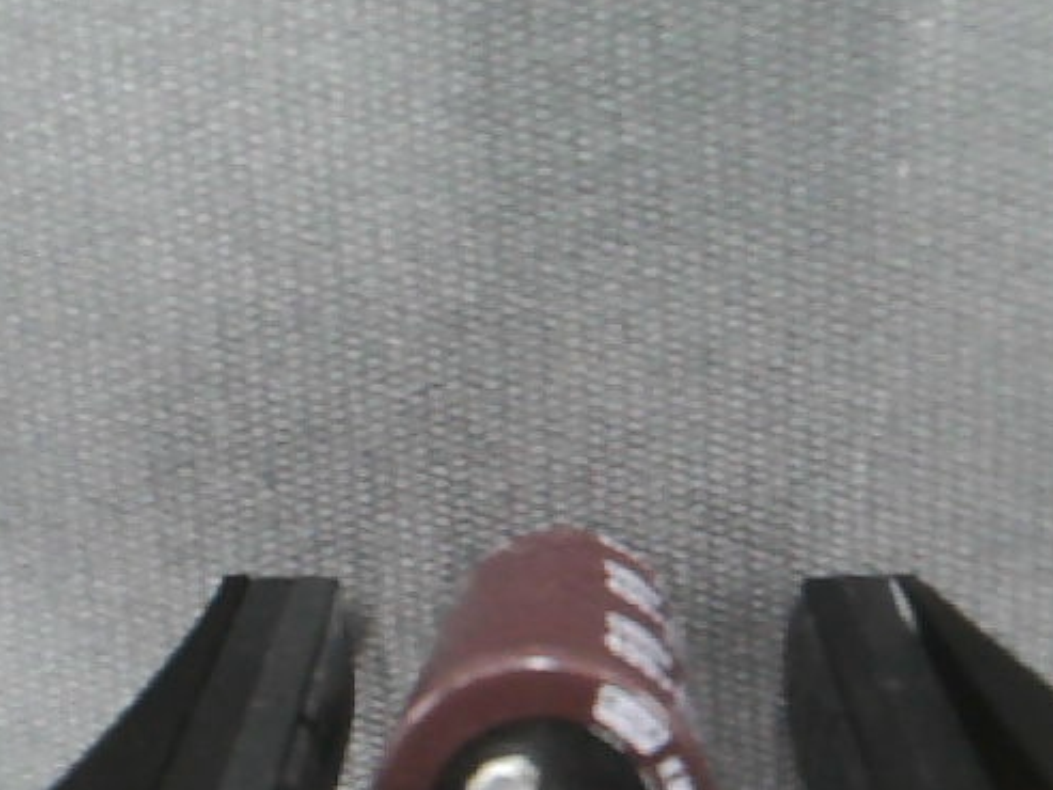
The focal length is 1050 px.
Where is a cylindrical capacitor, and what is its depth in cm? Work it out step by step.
Location: (543, 784)
Opposite edges: (402, 719), (690, 719)
Span in pixels = 690 - 402 = 288 px
Real span ≈ 2.3 cm
Distance = focal length * real span / span in pixels = 1050 * 2.3 / 288 = 8.4 cm
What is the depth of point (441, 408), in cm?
11.7
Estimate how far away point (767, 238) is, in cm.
11.5
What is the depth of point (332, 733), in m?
0.100
